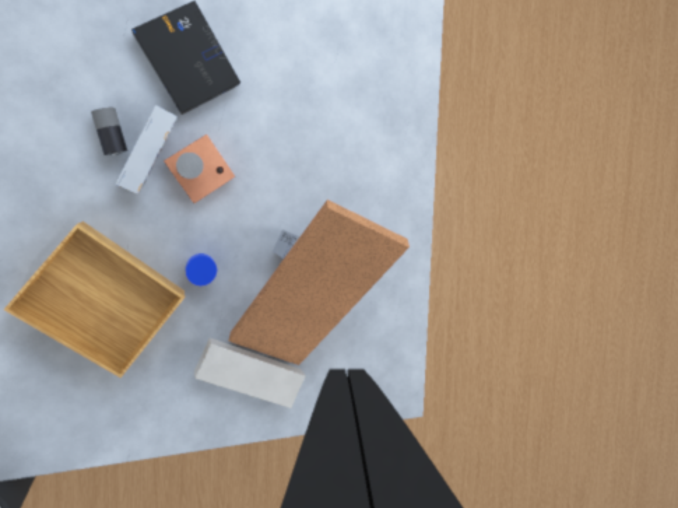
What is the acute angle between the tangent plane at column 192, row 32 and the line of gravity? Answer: ~90 deg
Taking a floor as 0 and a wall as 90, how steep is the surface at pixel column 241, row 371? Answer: ~0 deg
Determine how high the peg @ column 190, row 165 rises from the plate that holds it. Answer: ~2.5 cm
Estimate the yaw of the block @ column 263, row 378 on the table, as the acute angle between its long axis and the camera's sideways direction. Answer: ~26 deg
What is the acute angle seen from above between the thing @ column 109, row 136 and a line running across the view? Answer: ~77 deg
